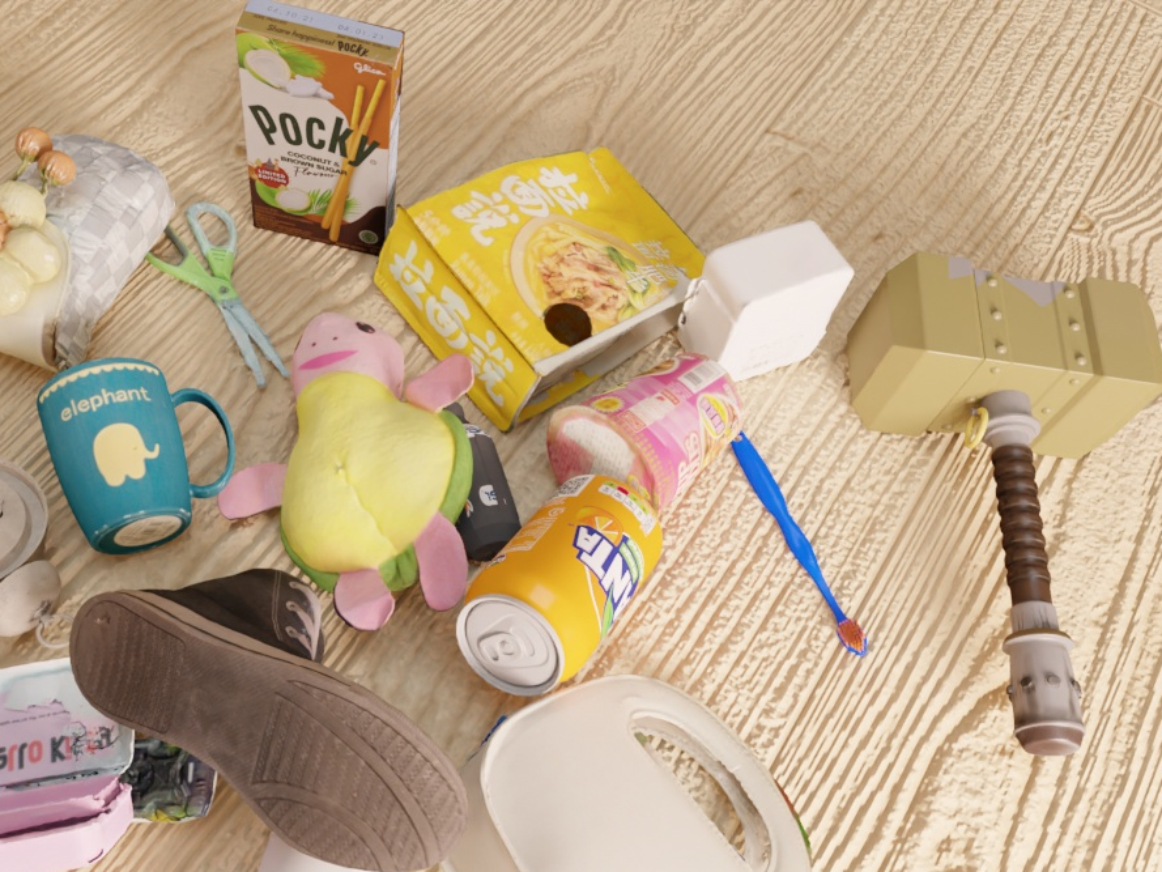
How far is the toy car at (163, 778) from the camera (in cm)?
68.2
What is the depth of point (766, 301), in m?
0.81
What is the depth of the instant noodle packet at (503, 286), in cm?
87.4
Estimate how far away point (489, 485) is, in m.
0.77
